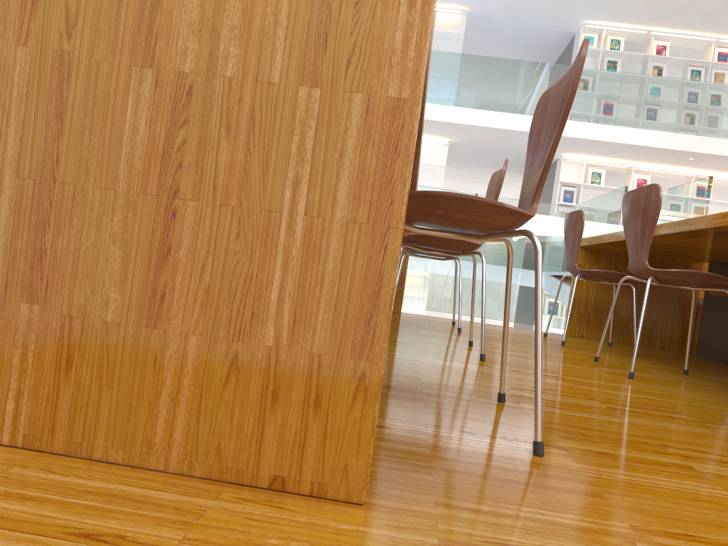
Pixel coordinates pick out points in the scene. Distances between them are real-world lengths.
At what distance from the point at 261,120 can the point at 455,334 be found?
7.69ft

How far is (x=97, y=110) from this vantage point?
72 centimetres

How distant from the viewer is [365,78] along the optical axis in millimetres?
699

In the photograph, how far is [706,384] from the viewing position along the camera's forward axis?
2339 mm

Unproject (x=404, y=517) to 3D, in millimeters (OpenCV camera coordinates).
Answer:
(44, 266, 686)

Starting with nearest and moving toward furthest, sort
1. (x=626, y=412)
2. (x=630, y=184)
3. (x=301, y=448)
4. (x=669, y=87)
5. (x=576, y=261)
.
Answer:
(x=301, y=448), (x=626, y=412), (x=576, y=261), (x=669, y=87), (x=630, y=184)

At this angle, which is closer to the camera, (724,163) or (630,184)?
(724,163)

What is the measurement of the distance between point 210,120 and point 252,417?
338 millimetres

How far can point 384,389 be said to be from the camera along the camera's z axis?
4.55 ft

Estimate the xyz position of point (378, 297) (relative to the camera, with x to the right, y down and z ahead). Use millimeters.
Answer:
(16, 27, 698)

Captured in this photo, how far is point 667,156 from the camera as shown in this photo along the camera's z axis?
8.77 meters

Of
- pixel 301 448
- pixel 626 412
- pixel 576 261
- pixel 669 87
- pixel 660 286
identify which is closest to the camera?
pixel 301 448

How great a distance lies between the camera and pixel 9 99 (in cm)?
73

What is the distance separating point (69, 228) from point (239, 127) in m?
0.23

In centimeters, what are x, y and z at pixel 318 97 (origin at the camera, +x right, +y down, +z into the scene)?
(-5, -20, 70)

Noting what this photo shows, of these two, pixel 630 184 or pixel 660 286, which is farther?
pixel 630 184

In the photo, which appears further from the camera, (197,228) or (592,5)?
(592,5)

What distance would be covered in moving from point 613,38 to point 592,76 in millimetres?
1631

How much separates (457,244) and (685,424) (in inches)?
36.6

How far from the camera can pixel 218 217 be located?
0.71 meters

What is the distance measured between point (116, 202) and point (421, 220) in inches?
23.3

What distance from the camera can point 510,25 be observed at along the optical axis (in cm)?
1002

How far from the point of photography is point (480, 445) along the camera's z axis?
1.03 metres
